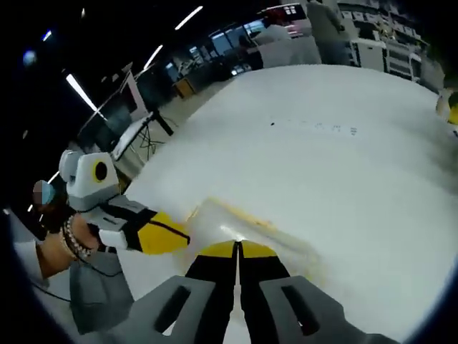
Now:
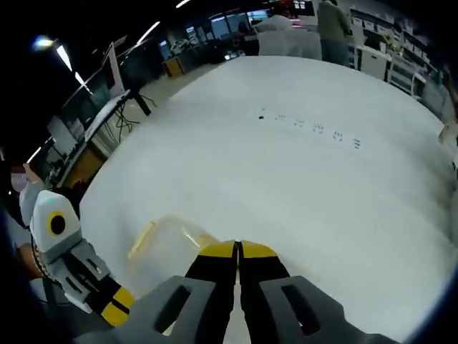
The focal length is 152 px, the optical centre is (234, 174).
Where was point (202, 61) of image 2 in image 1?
[211, 80]
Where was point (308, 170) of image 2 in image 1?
[315, 159]
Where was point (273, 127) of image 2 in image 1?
[283, 130]
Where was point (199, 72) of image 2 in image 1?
[210, 90]
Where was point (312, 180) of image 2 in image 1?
[319, 166]
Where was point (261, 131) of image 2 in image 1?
[273, 135]
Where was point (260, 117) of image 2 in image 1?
[272, 124]
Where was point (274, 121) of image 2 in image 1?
[283, 125]
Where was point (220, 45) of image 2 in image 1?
[225, 61]
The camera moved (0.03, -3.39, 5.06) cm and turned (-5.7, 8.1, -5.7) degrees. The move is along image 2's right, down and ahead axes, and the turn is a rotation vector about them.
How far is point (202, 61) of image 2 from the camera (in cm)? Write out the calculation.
In image 1: (211, 80)
Lens distortion: too large to triangulate
Depth by eye ≈ 381.0 cm
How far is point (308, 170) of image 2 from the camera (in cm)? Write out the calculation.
In image 1: (315, 159)
Lens distortion: too large to triangulate
Depth by eye ≈ 22.2 cm
